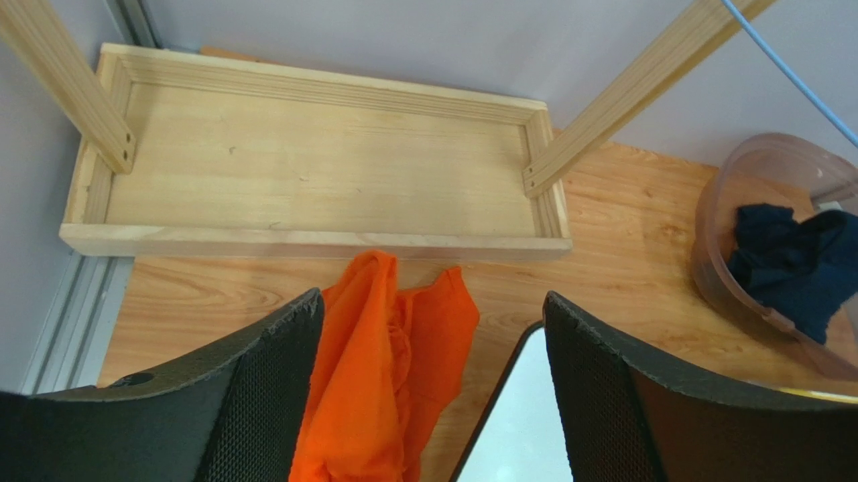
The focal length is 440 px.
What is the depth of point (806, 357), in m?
0.641
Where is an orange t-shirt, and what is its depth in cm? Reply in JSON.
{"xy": [383, 371], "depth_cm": 44.4}
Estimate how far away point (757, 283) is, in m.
0.590
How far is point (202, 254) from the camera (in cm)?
49.0
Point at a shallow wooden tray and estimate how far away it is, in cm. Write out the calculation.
Location: (312, 171)
Edges: (80, 146), (565, 209)
Size in pixels = √((565 - 80)² + (209 - 146)²) = 489 px
True size ≈ 56.9 cm
Distance from the camera = focal length × true size / size in pixels = 440 × 56.9 / 489 = 51.2 cm
